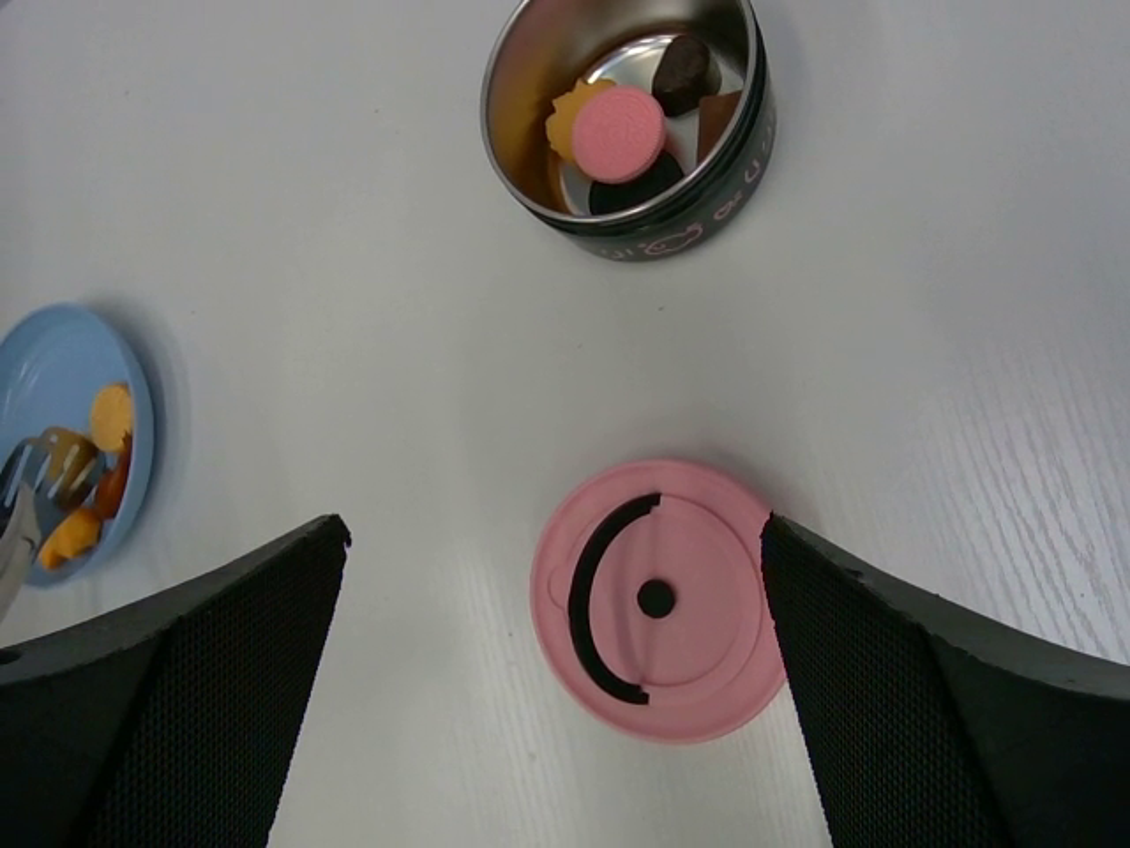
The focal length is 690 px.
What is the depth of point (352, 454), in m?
0.40
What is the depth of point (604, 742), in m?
0.32
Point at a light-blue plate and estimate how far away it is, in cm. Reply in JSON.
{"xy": [60, 354], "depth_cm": 50.8}
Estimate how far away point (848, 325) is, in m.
0.29
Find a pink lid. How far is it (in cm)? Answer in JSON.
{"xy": [654, 626], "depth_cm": 30.1}
